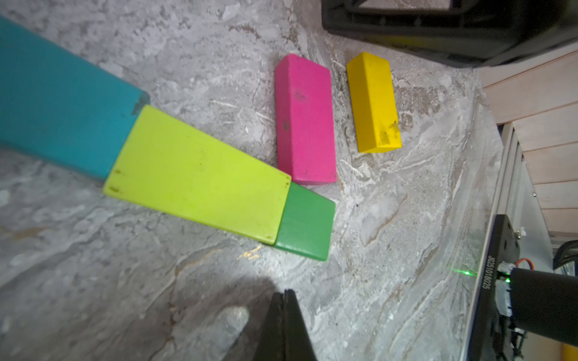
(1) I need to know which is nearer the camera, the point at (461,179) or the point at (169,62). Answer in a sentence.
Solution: The point at (169,62) is nearer the lens.
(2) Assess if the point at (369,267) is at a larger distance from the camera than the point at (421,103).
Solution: No
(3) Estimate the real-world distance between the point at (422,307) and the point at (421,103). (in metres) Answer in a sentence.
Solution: That's roughly 0.171 metres.
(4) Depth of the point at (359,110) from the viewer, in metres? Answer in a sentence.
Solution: I'd say 0.135 metres.
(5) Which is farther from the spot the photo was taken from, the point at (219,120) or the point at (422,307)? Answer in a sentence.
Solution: That's the point at (422,307).
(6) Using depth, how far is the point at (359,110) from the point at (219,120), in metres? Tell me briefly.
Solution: 0.093 metres or so.
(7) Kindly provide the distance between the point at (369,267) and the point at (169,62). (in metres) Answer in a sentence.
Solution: My estimate is 0.153 metres.
